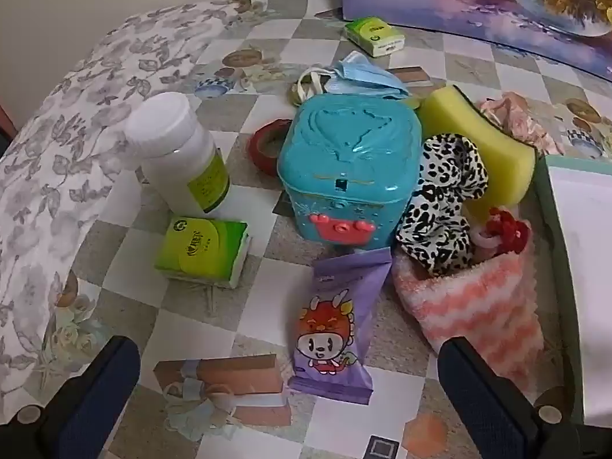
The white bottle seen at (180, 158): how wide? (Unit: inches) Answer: Roughly 2.1 inches
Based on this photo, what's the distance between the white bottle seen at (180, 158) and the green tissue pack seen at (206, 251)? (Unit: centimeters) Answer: Roughly 6.8 centimeters
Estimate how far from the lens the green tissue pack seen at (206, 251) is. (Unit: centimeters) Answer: Roughly 24.8 centimeters
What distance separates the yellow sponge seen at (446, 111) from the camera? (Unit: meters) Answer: Roughly 0.217 meters
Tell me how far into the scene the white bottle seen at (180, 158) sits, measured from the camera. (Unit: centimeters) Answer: Roughly 22.8 centimeters
